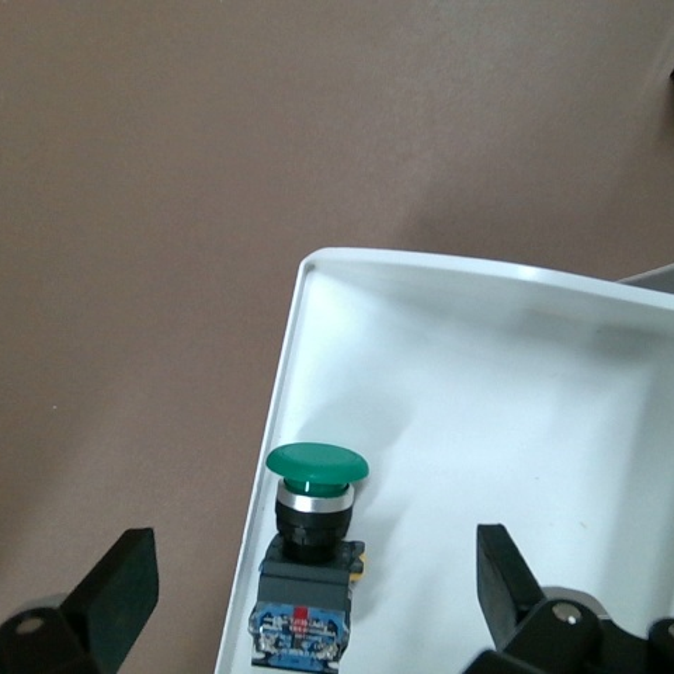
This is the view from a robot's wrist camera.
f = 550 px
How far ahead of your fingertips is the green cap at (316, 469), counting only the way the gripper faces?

Approx. 3.0 cm

